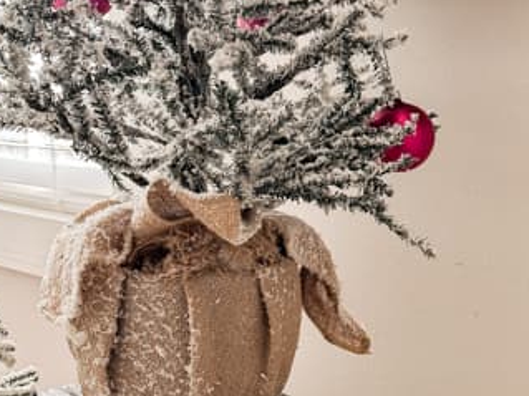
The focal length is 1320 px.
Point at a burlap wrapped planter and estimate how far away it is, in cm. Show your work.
Pixel: (188, 315)
Edges: (45, 312), (340, 309)
Apparent span = sqrt((340 - 45)^2 + (312 - 309)^2) = 295 px
True span: about 25.4 cm
Distance from the camera = focal length * true span / apparent span = 1320 * 25.4 / 295 = 113.7 cm
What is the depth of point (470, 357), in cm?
138.6
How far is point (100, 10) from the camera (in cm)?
116.4
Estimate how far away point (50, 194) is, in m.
1.920
